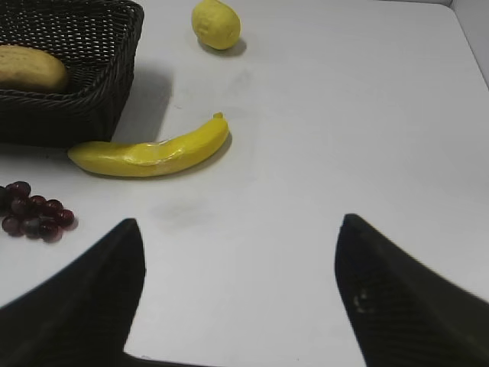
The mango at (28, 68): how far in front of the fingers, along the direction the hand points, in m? around 0.332 m
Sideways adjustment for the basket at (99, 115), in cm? left by 14.0 cm
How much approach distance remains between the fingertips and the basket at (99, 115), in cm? around 27.5 cm
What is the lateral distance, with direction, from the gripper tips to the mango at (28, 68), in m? left by 0.229 m
